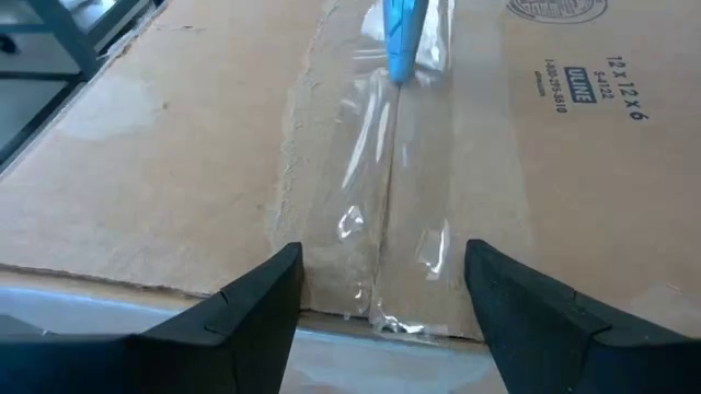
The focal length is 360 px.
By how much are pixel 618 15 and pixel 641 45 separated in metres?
0.028

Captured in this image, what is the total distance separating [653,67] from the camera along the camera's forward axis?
0.152 meters

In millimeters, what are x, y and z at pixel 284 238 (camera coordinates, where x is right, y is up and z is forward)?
(-22, -12, 114)

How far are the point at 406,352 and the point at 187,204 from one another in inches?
3.38

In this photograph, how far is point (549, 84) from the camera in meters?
0.148

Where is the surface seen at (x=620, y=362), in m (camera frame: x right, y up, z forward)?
(0.040, -0.025, 0.053)

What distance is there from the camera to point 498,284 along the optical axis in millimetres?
86

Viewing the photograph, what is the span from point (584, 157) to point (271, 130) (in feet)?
0.381

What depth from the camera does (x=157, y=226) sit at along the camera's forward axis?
4.62 inches

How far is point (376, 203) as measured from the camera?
0.119m

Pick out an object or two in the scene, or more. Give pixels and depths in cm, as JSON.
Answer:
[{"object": "tape", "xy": [377, 197], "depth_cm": 12.0}, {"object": "blue-tipped cutter", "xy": [404, 39], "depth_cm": 13.4}]

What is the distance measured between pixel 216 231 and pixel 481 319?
85 mm

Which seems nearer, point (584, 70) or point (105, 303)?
point (105, 303)

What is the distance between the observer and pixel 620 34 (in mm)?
168

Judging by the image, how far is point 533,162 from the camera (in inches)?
4.89

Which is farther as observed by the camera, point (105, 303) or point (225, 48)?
point (225, 48)

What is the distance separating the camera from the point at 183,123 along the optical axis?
0.145 metres
